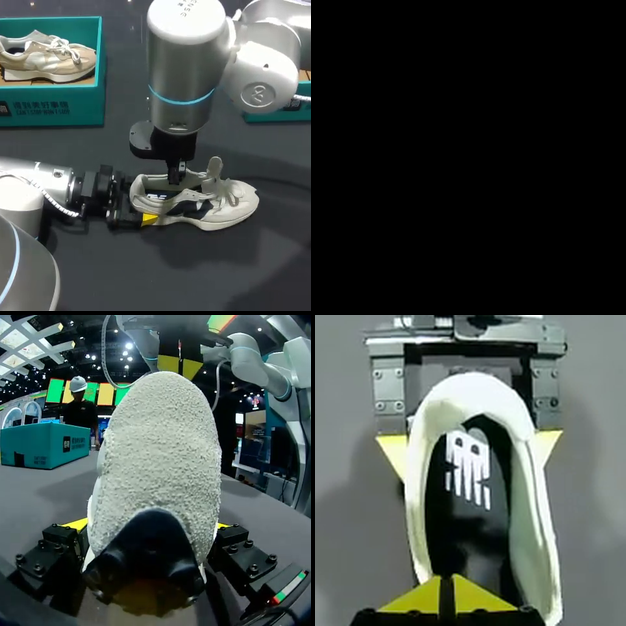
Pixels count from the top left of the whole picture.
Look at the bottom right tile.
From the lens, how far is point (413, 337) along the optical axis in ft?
0.638

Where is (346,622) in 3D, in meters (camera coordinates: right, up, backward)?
(-0.105, -0.133, -0.249)

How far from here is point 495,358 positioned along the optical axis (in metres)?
0.252

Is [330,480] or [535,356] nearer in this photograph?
[535,356]

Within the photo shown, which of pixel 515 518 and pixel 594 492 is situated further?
pixel 594 492

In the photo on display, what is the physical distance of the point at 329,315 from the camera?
0.237 m

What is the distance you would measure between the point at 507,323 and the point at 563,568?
0.650 ft

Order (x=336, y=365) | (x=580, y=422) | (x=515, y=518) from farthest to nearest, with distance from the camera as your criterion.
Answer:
(x=580, y=422) → (x=336, y=365) → (x=515, y=518)

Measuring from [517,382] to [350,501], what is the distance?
0.535 feet

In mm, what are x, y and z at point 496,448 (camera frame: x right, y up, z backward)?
(17, 14, -210)

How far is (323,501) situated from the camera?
0.798 ft

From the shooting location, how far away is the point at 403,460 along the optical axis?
20.3cm

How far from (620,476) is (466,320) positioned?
0.602 ft

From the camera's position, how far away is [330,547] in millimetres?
245

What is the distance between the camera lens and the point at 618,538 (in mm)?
268

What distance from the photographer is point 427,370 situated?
247 mm

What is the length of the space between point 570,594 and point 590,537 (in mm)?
54
